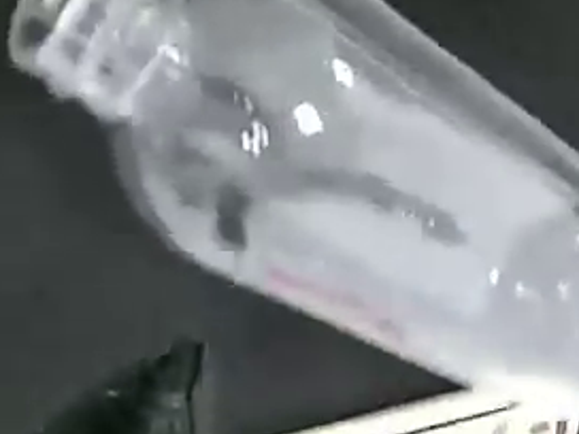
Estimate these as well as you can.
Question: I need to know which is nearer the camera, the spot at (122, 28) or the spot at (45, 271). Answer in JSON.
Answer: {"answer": "spot at (122, 28)"}

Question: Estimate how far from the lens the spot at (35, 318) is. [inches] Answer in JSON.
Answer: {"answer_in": 6.9}

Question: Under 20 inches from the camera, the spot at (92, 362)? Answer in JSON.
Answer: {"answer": true}

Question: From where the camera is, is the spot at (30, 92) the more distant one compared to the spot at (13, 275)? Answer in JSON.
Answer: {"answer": false}

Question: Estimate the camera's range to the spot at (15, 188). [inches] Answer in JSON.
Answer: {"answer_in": 6.1}

